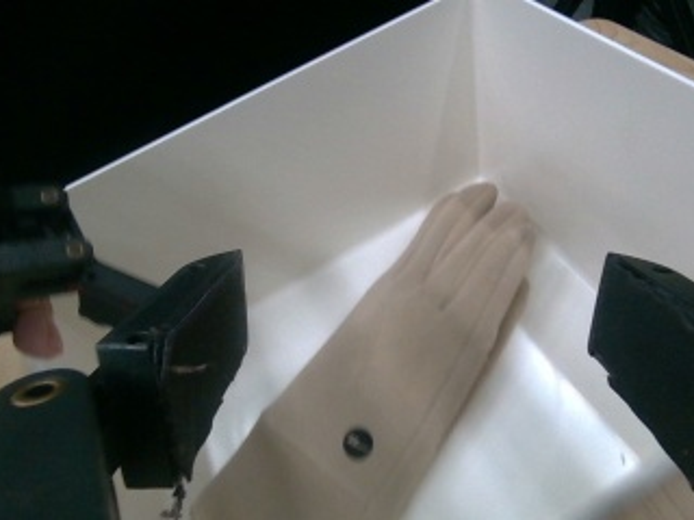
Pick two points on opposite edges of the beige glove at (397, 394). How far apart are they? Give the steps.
True size ≈ 8.0 cm
Edges: (328, 340), (447, 434)
Apparent size = √((447 − 328)² + (434 − 340)²) = 152 px
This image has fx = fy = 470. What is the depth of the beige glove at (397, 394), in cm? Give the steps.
Depth = focal length × true size / apparent size = 470 × 8.0 / 152 = 24.7 cm
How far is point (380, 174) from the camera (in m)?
0.298
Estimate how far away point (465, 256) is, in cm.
26.2
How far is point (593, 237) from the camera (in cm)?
25.4
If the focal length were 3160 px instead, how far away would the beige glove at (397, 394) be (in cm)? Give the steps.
Depth = focal length × true size / apparent size = 3160 × 8.0 / 152 = 166.3 cm
